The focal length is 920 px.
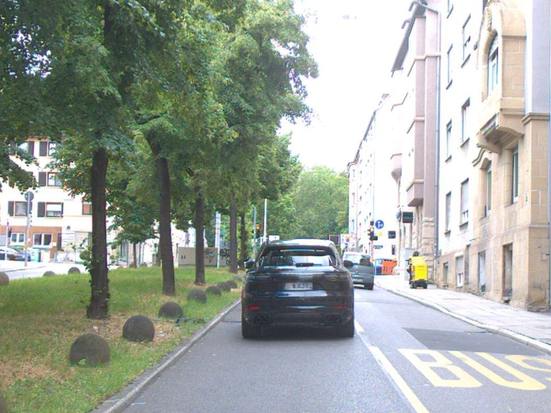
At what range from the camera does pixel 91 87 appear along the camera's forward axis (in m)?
13.1

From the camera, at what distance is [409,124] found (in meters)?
53.1

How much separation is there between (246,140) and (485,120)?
10.3 metres

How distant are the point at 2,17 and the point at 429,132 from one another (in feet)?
126

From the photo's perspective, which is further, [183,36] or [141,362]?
[183,36]

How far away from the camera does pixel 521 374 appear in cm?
1166

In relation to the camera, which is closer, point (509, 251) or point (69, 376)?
point (69, 376)

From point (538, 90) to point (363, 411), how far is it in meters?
19.5

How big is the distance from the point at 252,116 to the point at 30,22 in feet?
34.0

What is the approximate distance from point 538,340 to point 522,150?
1244cm

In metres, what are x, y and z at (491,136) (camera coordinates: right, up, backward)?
(7.13, 2.21, -30.09)

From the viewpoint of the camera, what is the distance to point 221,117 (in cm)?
1816

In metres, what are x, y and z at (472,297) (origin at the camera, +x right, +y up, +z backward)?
(6.83, -3.03, -31.51)

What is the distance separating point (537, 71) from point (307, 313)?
1451 centimetres

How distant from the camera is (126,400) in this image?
29.8 ft

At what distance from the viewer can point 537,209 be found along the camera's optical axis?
26.1m

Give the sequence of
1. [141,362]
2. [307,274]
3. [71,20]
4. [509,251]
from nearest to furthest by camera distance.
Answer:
[141,362] < [71,20] < [307,274] < [509,251]

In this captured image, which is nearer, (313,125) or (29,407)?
(29,407)

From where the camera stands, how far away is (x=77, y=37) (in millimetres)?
13228

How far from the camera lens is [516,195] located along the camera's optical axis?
29419 mm

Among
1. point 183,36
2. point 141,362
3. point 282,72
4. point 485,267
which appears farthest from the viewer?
point 485,267

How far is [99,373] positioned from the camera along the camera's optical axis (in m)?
10.5

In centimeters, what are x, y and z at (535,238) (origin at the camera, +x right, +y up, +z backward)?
(744, -86, -2593)
